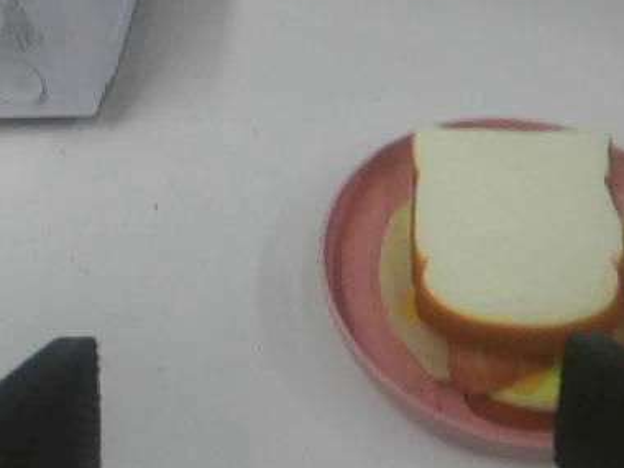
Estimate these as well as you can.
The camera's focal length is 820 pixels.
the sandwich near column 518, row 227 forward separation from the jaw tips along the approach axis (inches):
10.6
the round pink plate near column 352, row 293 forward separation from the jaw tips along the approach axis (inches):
11.1
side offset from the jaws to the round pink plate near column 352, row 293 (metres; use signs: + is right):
0.019
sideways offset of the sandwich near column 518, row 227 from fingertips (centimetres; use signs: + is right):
10.0
